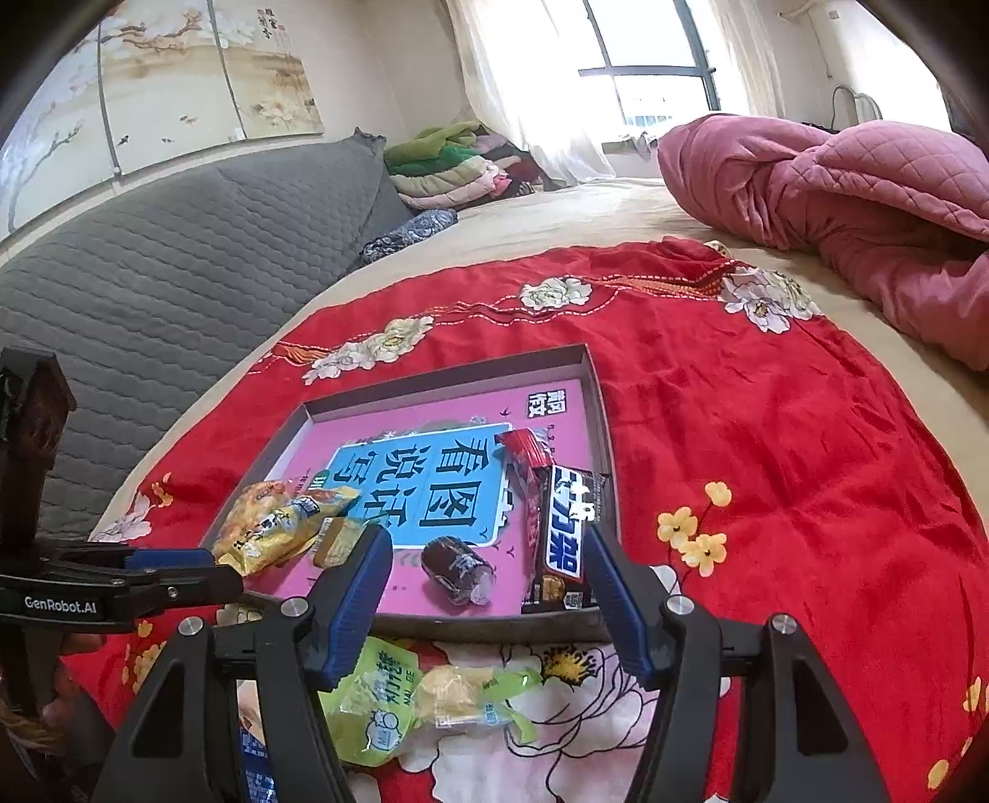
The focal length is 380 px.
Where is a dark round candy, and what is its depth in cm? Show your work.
Pixel: (458, 569)
Opposite edges: (441, 587), (478, 555)
Apparent span = √((478 − 441)² + (587 − 555)²) = 49 px
Actual span ≈ 2.4 cm
Distance = focal length × actual span ÷ apparent span = 380 × 2.4 ÷ 49 = 18.6 cm
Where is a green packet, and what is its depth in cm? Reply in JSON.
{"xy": [384, 711], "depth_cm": 11.5}
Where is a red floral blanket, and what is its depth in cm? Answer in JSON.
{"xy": [773, 464], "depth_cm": 19.2}
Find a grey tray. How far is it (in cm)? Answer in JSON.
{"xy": [597, 396], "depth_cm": 24.9}
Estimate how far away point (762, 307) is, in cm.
32.3
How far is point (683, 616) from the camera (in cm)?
6.8
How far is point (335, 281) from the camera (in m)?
1.10
